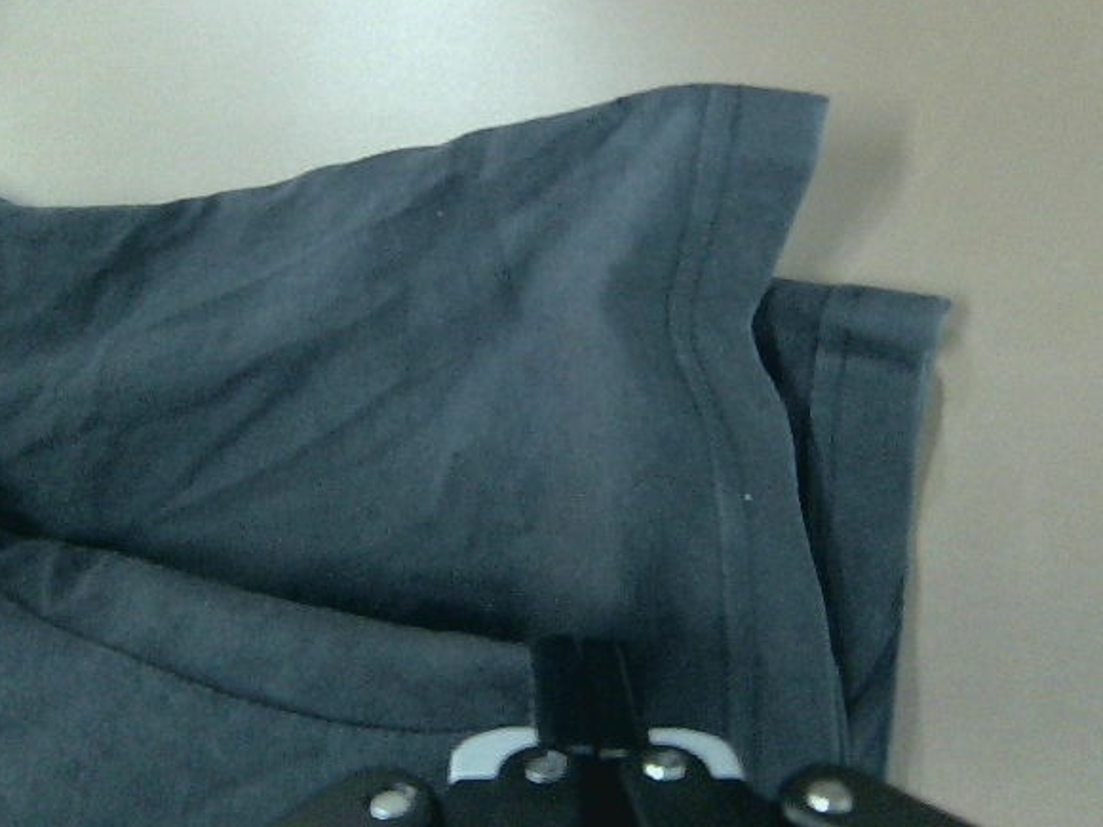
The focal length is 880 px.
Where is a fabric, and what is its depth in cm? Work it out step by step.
Location: (267, 461)
Opposite edges: (398, 153), (436, 779)
Size in pixels = √((436 - 398)² + (779 - 153)²) = 627 px
True size ≈ 16.3 cm
Depth = focal length × true size / size in pixels = 880 × 16.3 / 627 = 22.9 cm
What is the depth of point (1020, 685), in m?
0.173
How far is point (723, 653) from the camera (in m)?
0.195
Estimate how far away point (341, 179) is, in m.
0.257
